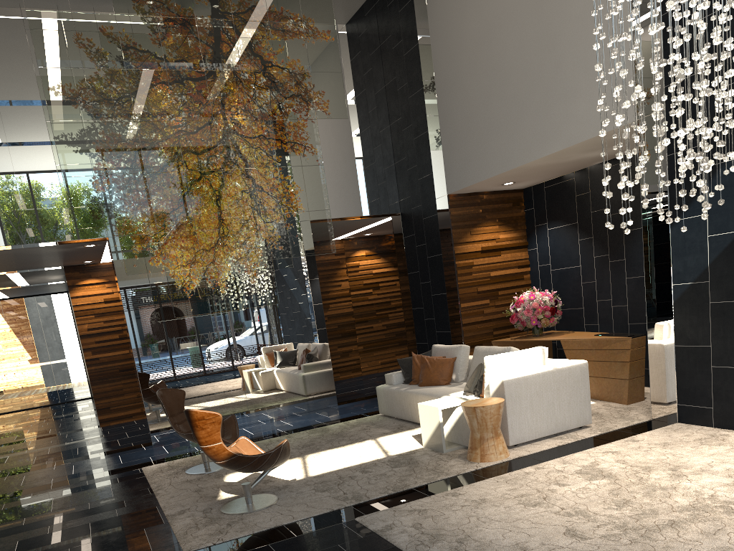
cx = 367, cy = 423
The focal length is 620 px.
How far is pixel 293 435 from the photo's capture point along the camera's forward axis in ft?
25.7

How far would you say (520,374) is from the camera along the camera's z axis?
578cm

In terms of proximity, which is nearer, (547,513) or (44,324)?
(547,513)

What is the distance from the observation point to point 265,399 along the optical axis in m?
9.17

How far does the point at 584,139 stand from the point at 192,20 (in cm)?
478

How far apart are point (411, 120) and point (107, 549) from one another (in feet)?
23.9

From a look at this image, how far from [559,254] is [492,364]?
3.59 meters

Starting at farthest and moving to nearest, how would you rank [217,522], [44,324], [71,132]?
1. [44,324]
2. [71,132]
3. [217,522]

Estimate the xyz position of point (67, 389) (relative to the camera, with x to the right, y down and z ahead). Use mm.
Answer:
(-7875, -918, 16265)

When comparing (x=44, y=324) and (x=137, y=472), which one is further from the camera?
(x=44, y=324)

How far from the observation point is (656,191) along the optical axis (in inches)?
220

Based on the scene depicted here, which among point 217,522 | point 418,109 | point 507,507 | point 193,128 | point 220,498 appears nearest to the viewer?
point 507,507

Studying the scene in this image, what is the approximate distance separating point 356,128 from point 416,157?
3.47 feet

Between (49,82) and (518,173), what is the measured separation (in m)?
5.43

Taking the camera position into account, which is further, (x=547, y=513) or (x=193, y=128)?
(x=193, y=128)

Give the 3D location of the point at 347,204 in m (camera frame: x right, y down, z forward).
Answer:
(-0.30, -3.32, 9.34)

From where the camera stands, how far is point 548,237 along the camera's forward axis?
8725 millimetres

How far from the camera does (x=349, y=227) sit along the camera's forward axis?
35.2 feet

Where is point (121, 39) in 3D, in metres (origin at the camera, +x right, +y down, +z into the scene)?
(-2.78, -4.35, 7.00)

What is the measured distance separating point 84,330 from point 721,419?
31.8 ft

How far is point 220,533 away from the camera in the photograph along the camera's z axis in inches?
183

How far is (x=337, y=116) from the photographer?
817 centimetres

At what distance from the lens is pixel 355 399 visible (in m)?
10.0
